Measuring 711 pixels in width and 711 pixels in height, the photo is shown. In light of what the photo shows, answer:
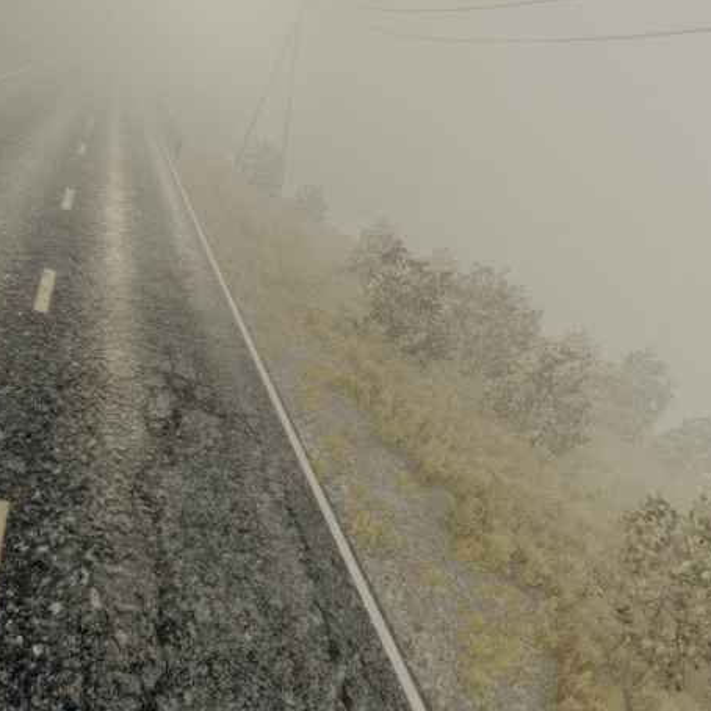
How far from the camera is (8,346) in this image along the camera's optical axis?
6.68 m

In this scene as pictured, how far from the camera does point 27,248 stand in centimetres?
962

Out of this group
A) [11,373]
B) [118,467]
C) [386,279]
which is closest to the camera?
[118,467]

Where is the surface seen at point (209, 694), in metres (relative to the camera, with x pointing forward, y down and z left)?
(3.74, 2.68, 1.15)

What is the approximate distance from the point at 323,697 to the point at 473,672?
202 centimetres

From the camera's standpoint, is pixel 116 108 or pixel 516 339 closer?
pixel 516 339

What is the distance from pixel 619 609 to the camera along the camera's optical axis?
7278 mm

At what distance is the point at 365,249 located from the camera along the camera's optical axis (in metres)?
22.3

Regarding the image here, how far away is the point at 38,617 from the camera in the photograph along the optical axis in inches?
147

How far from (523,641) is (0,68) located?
3470cm

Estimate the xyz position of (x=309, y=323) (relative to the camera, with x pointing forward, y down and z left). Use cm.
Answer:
(1459, -84, 127)

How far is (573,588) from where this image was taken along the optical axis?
25.8 ft

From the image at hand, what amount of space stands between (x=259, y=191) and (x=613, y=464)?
1025 inches

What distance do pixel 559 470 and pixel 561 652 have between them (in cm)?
712

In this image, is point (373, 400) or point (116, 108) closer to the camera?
point (373, 400)

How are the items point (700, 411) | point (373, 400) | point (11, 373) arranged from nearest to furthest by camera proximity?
point (11, 373) < point (373, 400) < point (700, 411)

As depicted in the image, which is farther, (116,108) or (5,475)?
(116,108)

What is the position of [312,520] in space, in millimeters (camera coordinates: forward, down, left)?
(6370, 2175, 549)

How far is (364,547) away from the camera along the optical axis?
657cm

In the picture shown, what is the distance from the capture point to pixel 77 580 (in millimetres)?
4146

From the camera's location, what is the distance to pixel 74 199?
13514 millimetres
